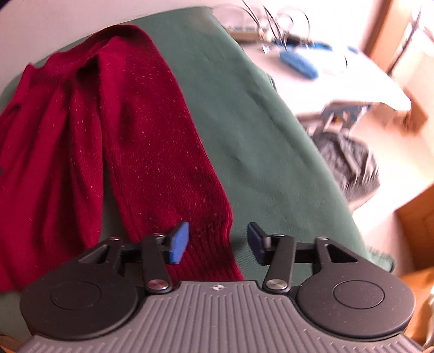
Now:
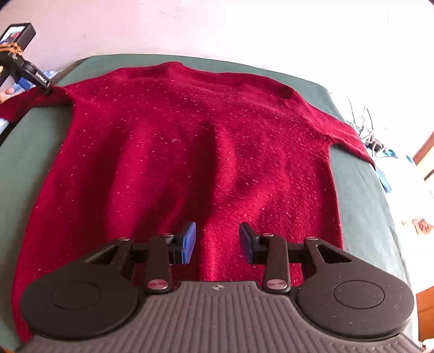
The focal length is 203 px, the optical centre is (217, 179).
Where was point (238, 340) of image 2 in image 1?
on the gripper
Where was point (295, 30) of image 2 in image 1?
out of view
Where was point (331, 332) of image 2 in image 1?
on the gripper
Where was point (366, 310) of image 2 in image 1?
on the gripper
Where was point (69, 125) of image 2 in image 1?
out of view
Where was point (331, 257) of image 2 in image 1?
on the gripper
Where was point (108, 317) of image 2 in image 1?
on the gripper
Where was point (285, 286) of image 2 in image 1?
on the gripper
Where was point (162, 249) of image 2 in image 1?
on the gripper
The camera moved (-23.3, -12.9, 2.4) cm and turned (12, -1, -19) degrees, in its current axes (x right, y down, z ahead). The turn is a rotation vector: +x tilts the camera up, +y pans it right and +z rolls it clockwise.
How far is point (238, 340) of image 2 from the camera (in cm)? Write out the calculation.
Match in image 1: it moves with the camera, so can't triangulate
Depth by eye ≈ 3.6 cm
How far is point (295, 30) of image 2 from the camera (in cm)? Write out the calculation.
Match in image 1: out of view, so can't triangulate
Depth by eye ≈ 42.5 cm
